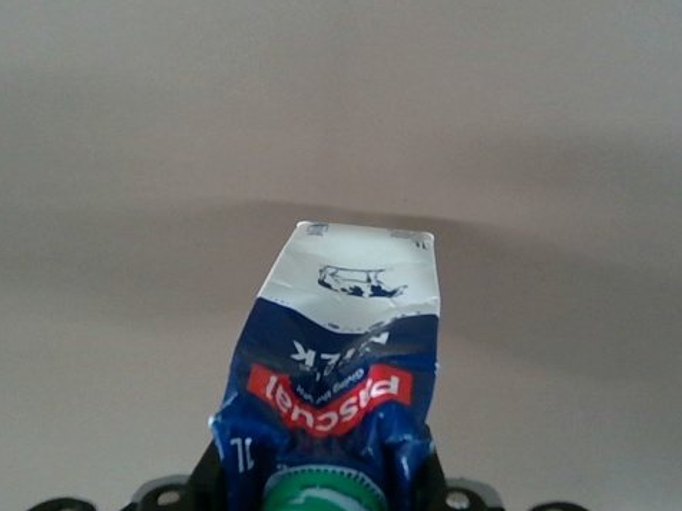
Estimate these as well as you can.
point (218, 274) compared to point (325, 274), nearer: Point (325, 274).
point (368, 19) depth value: 13.0 inches.
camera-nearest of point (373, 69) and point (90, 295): Point (373, 69).
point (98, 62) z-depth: 14.1 inches.
